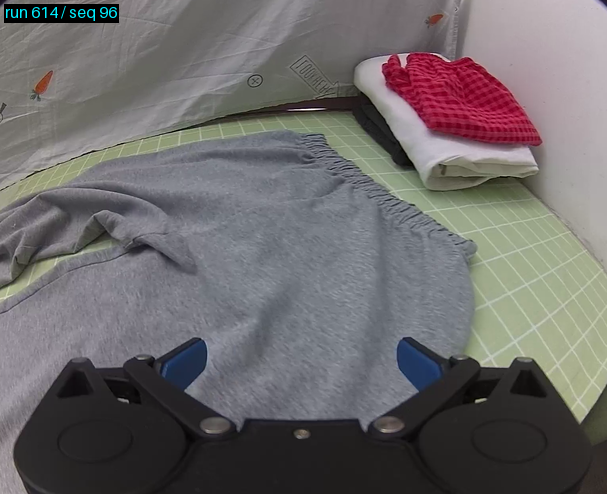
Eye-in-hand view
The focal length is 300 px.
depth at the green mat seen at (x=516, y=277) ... 27.1 cm
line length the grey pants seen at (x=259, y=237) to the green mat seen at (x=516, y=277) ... 28.4 cm
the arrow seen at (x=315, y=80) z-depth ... 52.7 cm
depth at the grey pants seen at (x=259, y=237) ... 27.6 cm
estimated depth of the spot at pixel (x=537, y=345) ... 20.6 cm
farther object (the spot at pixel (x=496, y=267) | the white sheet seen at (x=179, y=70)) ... the white sheet seen at (x=179, y=70)
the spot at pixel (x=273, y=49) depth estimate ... 44.8 cm
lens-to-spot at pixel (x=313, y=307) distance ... 22.7 cm
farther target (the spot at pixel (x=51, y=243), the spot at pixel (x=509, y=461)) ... the spot at pixel (x=51, y=243)
